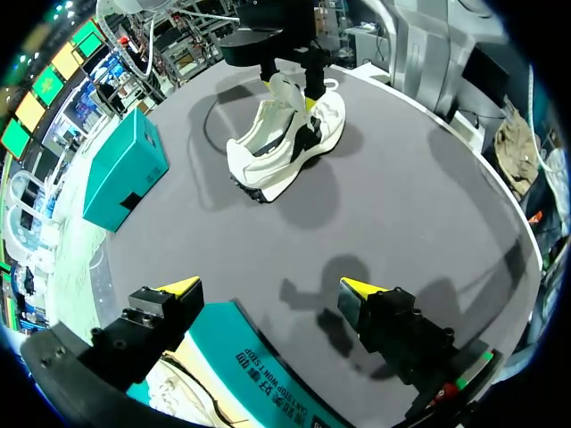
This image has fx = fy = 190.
1. Tell which is farther away: the spot at pixel (152, 261) or the spot at pixel (414, 234).
spot at pixel (152, 261)
2. So how far away from us is the spot at pixel (248, 202) in this picture in inches? Number only.
13.8
3. Give an estimate of the distance between the spot at pixel (248, 202) and the spot at pixel (414, 234). [inches] Number only.
11.9
4. Which of the spot at pixel (371, 240) or the spot at pixel (179, 250) is the shorter distance from the camera?
spot at pixel (371, 240)
5. Please tell me the depth of the spot at pixel (148, 249) as seen from the camera. [inches] Number only.
14.7
6. What distance is there between the spot at pixel (179, 250) and the spot at pixel (148, 249) in inches? Number only.
4.5
7. What's the z-distance of the spot at pixel (289, 300) from the camera in inches? Number only.
10.6
